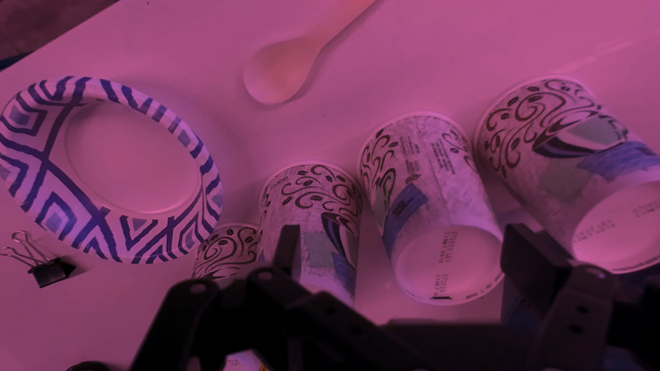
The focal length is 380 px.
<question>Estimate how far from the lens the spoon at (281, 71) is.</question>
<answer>About 24.8 cm.</answer>
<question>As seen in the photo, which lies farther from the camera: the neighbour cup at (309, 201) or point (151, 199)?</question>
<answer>Point (151, 199).</answer>
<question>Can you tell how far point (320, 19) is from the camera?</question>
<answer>About 23.7 cm.</answer>
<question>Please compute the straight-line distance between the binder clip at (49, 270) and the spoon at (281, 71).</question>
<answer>About 28.9 cm.</answer>
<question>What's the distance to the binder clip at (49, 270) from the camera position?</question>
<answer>About 34.6 cm.</answer>
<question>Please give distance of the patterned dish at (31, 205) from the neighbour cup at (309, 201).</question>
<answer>About 20.3 cm.</answer>
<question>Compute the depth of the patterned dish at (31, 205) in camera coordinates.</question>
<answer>About 27.6 cm.</answer>
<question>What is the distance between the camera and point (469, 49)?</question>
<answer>About 24.8 cm.</answer>
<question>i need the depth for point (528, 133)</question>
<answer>About 23.0 cm.</answer>
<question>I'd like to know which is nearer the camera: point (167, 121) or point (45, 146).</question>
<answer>Point (167, 121).</answer>
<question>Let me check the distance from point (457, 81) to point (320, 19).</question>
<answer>About 10.2 cm.</answer>
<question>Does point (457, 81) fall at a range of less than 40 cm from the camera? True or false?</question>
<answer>True.</answer>
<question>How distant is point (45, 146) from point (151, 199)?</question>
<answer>About 8.0 cm.</answer>
